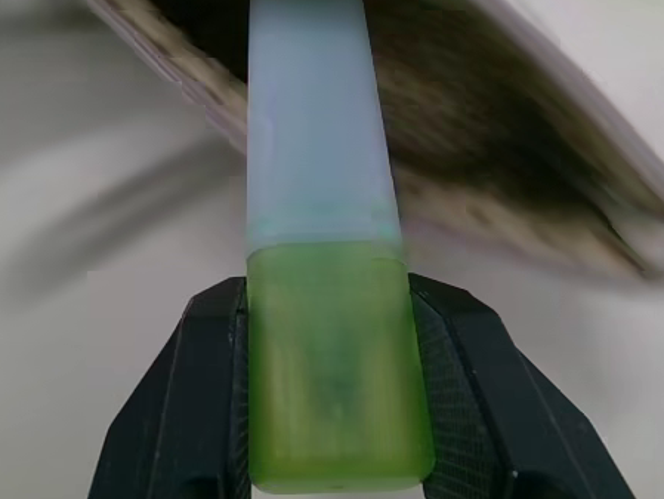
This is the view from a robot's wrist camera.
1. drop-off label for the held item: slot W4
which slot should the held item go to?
slot W4
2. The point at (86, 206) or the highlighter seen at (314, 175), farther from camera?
point at (86, 206)
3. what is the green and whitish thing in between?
the two black gripper fingers
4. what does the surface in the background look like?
it's a plain, pale whitish-grey surface, a bit blurry.
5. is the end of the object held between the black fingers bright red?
no, the end between the fingers is green.
